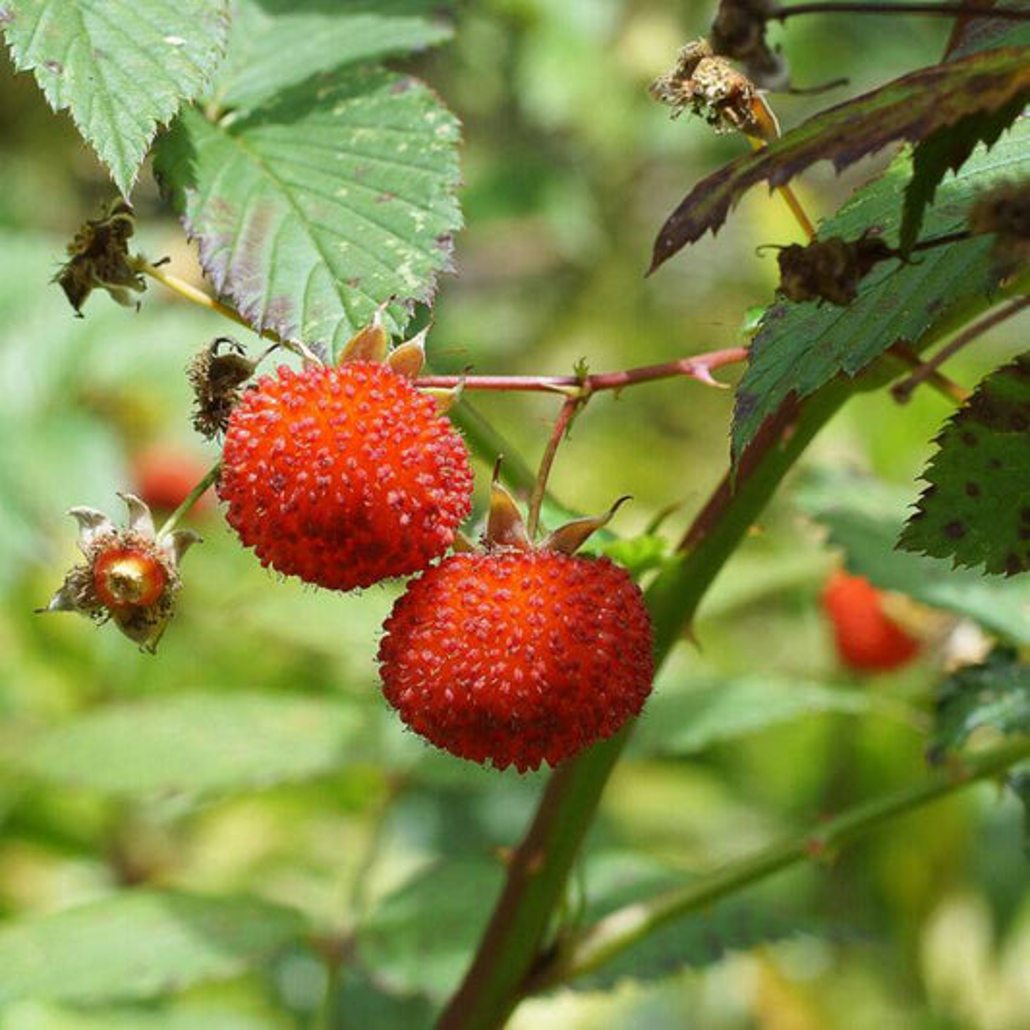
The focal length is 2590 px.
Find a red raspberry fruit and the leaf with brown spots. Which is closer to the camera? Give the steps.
Red raspberry fruit: pixel (518, 656), depth ~ 18.8 cm
Leaf with brown spots: pixel (321, 200), depth ~ 21.5 cm
Depths: 18.8 < 21.5
Closer: red raspberry fruit
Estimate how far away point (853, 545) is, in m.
0.291
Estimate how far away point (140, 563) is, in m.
0.198
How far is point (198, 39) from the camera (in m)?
0.202
